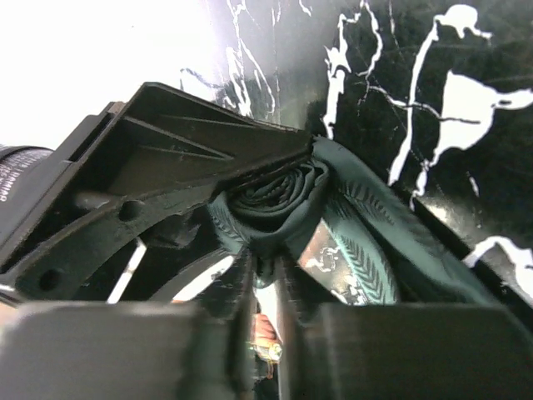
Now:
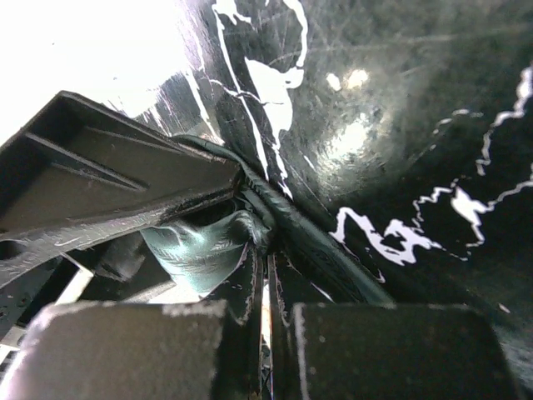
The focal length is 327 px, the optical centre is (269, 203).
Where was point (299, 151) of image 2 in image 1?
[466, 172]
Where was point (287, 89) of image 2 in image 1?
[496, 109]
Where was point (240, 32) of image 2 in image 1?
[462, 45]
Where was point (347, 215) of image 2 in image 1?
[497, 245]
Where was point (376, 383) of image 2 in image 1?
on the gripper
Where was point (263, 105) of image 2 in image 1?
[442, 120]
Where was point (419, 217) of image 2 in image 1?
out of view
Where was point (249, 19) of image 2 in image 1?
[489, 35]
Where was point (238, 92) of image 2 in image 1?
[409, 103]
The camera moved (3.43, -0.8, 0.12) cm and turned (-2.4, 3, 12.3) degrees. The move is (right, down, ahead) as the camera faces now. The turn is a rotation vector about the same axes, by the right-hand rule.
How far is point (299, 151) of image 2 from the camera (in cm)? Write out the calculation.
Match in image 1: (466, 172)
Lens distortion: small
Corrected for the turn = (466, 172) rotated by (2.4, -3, -12.3) degrees = (433, 121)
Disparity in x = 433 - 299 = 134 px
Pixels from centre = 433 - 269 = 164 px
Depth = (focal length * move right - pixels from centre * move ahead) / disparity = (327 * 3.43 - 164 * 0.12) / 134 = (1121.61 - 19.68) / 134 = 1101.93 / 134 = 8.2 cm
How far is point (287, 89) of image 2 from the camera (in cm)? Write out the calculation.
Match in image 1: (496, 109)
Lens distortion: small
Corrected for the turn = (496, 109) rotated by (2.4, -3, -12.3) degrees = (449, 53)
Disparity in x = 449 - 287 = 162 px
Pixels from centre = 449 - 269 = 180 px
Depth = (focal length * move right - pixels from centre * move ahead) / disparity = (327 * 3.43 - 180 * 0.12) / 162 = (1121.61 - 21.6) / 162 = 1100.01 / 162 = 6.8 cm
